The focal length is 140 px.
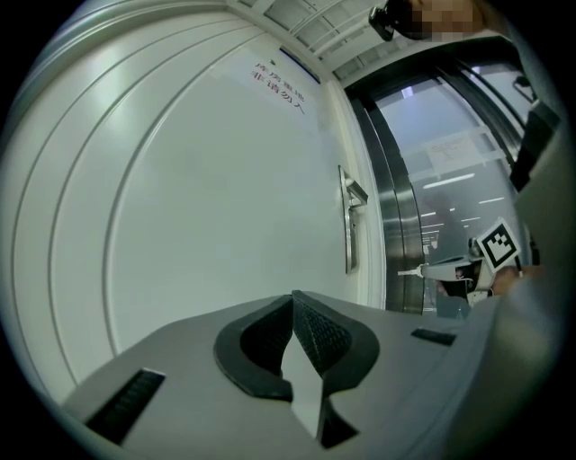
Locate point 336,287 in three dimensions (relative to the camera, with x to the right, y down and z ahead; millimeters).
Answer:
(109, 142, 300)

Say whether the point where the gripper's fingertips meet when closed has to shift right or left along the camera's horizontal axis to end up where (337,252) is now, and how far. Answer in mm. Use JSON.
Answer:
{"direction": "right", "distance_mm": 110}

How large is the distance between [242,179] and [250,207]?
1.73 inches

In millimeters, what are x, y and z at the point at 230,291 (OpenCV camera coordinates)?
(-73, 78, 148)

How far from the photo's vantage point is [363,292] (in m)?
0.37

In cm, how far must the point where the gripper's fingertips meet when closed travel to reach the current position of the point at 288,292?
10.9

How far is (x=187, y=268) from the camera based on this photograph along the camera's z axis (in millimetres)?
121

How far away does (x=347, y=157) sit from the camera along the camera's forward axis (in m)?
0.49

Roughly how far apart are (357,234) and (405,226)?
490 millimetres

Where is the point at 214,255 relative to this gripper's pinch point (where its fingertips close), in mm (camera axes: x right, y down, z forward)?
(-96, -21, 33)

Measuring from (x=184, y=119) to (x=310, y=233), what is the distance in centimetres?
28.0

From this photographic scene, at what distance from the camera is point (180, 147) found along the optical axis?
4.95 inches

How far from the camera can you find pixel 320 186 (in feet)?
1.04

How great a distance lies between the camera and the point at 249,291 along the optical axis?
16.4cm

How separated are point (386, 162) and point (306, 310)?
3.251 feet

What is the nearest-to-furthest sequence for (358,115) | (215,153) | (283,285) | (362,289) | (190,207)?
1. (190,207)
2. (215,153)
3. (283,285)
4. (362,289)
5. (358,115)

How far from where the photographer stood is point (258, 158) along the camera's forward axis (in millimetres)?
206

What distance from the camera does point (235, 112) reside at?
0.18 meters

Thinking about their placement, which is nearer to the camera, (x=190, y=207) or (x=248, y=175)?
(x=190, y=207)

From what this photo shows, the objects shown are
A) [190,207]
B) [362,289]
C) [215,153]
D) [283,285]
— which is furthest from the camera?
[362,289]

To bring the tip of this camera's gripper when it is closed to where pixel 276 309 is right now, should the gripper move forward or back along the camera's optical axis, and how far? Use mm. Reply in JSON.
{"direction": "back", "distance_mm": 28}

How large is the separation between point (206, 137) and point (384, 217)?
0.79 metres

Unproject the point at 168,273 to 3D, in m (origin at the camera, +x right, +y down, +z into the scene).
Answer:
(-0.124, 0.047, 0.107)

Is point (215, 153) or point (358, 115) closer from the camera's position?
point (215, 153)

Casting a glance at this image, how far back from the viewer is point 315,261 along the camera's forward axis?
262mm

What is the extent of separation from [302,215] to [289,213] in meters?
0.04
